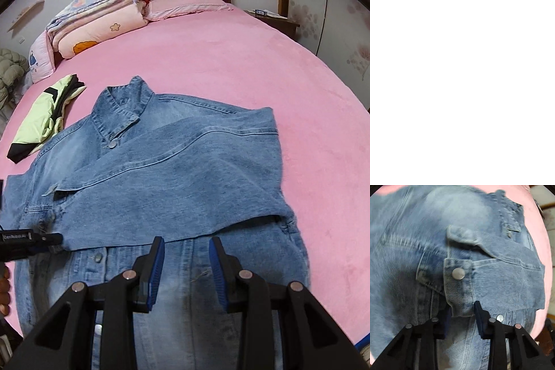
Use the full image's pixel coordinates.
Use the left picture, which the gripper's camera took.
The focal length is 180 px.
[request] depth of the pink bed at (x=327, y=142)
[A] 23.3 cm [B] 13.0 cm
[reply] A
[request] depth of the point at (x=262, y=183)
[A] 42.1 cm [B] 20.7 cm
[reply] B
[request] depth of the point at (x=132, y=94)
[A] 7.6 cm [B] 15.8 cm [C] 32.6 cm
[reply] C
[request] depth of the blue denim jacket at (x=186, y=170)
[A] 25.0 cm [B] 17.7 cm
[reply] A
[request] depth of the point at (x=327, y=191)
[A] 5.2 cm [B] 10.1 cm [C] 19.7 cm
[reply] C
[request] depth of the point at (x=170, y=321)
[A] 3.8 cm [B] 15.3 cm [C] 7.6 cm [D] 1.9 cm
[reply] B
